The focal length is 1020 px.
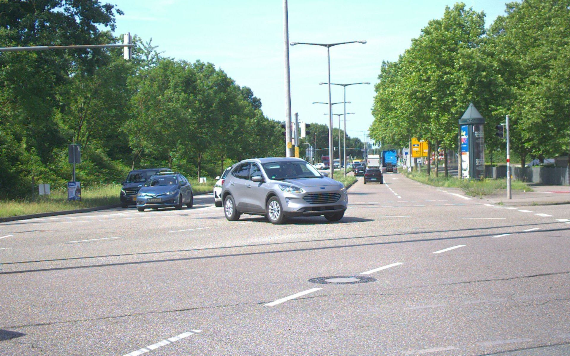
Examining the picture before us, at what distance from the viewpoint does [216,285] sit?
42.3ft

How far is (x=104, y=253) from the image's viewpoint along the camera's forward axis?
60.0ft

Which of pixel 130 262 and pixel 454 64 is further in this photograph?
pixel 454 64

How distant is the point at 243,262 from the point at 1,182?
41.0m

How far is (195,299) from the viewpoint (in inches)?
454

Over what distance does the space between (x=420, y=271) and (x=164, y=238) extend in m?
8.68

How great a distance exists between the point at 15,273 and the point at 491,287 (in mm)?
7095

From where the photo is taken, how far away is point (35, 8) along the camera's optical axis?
51.6m

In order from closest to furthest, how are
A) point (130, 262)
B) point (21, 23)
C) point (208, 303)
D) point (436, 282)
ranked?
point (208, 303), point (436, 282), point (130, 262), point (21, 23)

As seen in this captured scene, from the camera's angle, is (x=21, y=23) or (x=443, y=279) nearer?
(x=443, y=279)

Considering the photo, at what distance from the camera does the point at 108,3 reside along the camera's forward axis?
165ft

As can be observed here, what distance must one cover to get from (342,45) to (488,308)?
60518mm

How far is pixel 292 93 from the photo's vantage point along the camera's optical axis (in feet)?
113

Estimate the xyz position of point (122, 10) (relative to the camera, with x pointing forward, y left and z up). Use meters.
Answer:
(52.41, 8.30, 8.39)

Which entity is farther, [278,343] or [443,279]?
[443,279]

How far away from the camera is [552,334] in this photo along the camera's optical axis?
8.92m

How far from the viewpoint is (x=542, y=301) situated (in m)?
10.8

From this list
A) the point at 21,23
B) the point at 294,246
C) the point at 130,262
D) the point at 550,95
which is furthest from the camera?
the point at 550,95

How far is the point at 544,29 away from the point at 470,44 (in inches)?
223

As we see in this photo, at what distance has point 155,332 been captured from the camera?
372 inches

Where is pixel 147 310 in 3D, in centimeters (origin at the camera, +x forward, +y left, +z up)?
(1082, 144, -144)

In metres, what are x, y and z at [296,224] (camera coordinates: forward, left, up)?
(25.39, -0.33, -1.24)

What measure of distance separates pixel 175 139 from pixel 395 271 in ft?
194
